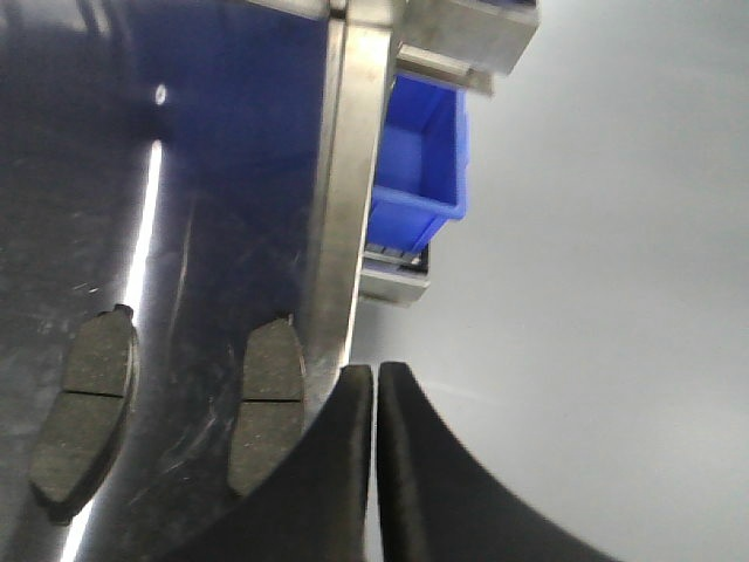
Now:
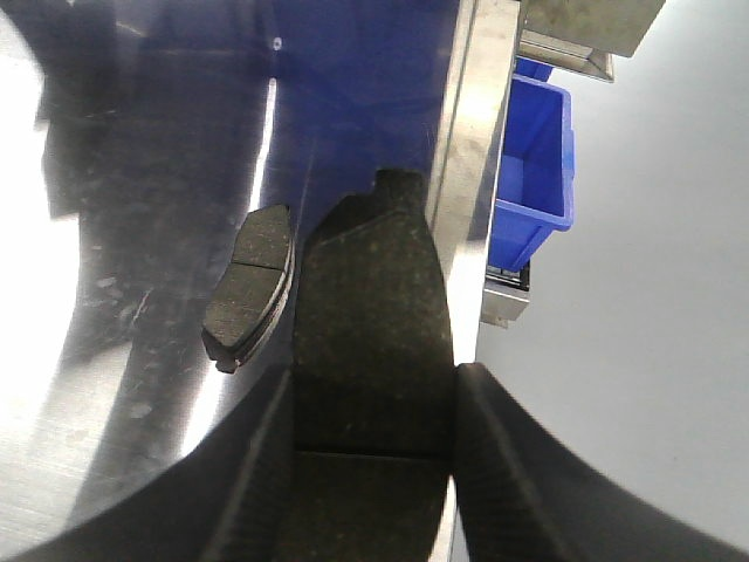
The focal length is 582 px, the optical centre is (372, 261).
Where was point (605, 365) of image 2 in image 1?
[500, 338]
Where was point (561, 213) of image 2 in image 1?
[455, 203]
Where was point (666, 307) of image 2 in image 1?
[556, 277]
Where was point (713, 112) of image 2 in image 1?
[605, 75]
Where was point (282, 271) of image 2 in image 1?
[120, 397]
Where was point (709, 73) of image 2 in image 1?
[603, 33]
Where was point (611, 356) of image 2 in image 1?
[505, 329]
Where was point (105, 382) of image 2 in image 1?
out of view
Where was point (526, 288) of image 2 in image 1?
[425, 270]
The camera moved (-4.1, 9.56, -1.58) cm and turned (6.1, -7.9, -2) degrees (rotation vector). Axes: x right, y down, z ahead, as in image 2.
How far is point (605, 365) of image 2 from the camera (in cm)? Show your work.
Match in image 1: (500, 338)
Lens distortion: small
Without the rotation = (500, 338) rotated by (-6.1, 7.9, 2) degrees = (587, 413)
Disparity in y = 413 − 365 = 48 px
Pixels from centre = 413 − 261 = 152 px
Depth = (focal length × move down − pixels from centre × move ahead) ÷ disparity = (582 × 9.56 − 152 × (-1.58)) ÷ 48 = (5563.92 − (-240.16)) ÷ 48 = 5804.08 ÷ 48 = 120.9 cm
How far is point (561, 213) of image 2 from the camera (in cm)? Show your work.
Match in image 1: (455, 203)
Lens distortion: small
Without the rotation = (455, 203) rotated by (-6.1, 7.9, 2) degrees = (539, 269)
Disparity in y = 269 − 213 = 56 px
Pixels from centre = 269 − 261 = 8 px
Depth = (focal length × move down − pixels from centre × move ahead) ÷ disparity = (582 × 9.56 − 8 × (-1.58)) ÷ 56 = (5563.92 − (-12.64)) ÷ 56 = 5576.56 ÷ 56 = 99.6 cm
